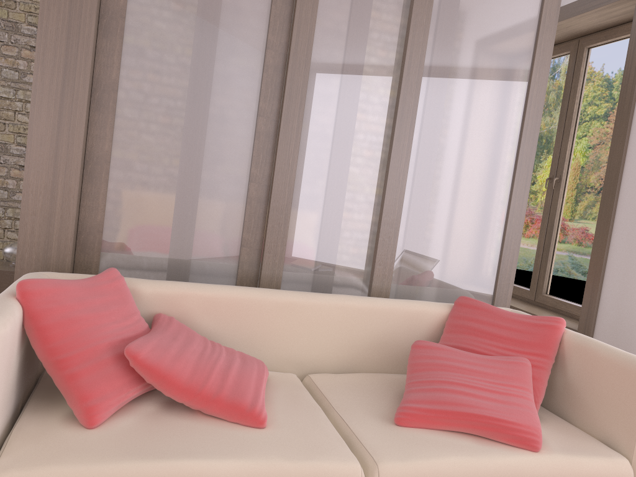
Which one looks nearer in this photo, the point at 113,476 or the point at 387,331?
the point at 113,476

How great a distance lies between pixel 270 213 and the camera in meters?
2.52

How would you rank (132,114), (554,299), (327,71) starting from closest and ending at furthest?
(132,114)
(327,71)
(554,299)

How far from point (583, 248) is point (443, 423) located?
301 cm

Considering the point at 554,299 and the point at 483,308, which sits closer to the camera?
the point at 483,308

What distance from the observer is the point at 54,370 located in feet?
5.22

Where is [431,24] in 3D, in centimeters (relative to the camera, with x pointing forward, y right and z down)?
(260, 54, -101)

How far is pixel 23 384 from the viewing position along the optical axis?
5.74ft

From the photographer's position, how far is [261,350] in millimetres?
2274

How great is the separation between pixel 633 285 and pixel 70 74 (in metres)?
3.35

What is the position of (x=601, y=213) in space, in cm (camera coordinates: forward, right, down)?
(372, 191, -17)

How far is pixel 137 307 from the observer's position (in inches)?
83.0

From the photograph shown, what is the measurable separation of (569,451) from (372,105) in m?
1.65

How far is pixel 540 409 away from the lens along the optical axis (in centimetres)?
225

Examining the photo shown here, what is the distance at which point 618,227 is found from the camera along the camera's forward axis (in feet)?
11.8

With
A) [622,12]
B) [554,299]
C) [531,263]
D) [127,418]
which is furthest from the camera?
[531,263]

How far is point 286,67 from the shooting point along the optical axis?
2.56 metres

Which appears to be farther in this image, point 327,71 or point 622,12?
point 622,12

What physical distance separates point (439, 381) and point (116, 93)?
1.74 metres

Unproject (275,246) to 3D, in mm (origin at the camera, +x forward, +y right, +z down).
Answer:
(2543, -196, 36)

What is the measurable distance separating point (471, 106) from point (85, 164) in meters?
1.81

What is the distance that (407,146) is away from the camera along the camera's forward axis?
2.62 meters

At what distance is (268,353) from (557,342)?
1.19 m
